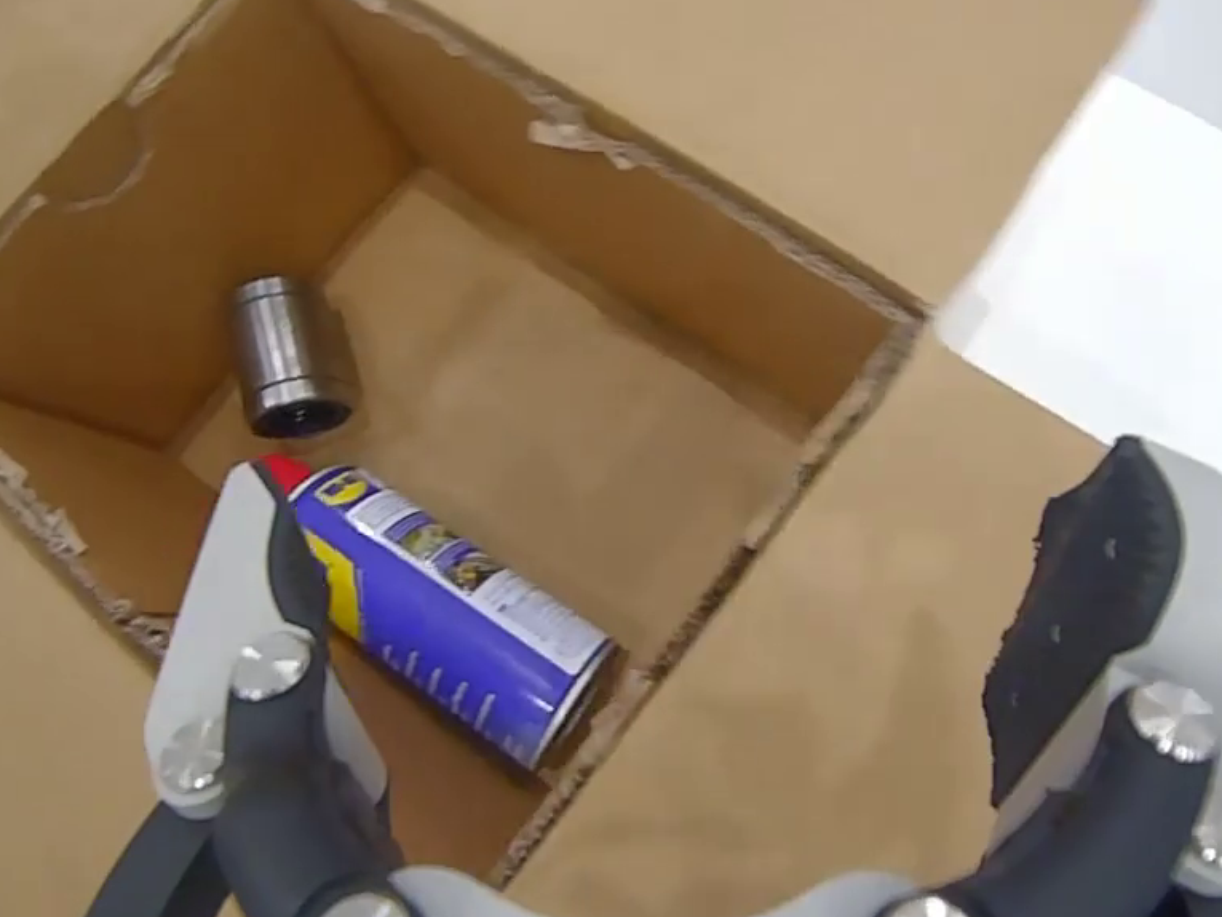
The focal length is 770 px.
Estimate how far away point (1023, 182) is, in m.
0.234
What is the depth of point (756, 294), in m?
0.311
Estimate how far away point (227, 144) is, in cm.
34.3
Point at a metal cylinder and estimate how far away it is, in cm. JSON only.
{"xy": [297, 379], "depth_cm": 37.2}
